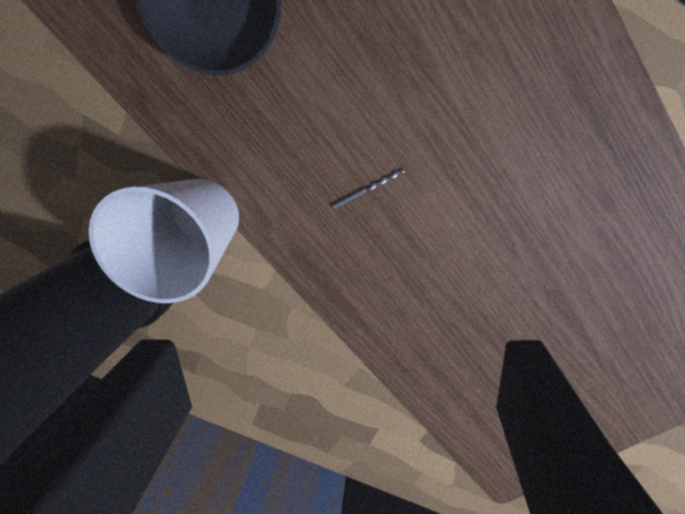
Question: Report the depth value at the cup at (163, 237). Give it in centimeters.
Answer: 35

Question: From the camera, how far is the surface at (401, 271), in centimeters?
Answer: 36

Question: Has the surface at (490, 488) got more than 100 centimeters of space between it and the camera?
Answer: no

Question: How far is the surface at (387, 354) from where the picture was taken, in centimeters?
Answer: 40

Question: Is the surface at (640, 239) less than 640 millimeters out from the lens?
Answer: yes

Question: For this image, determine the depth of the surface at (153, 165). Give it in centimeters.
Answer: 35

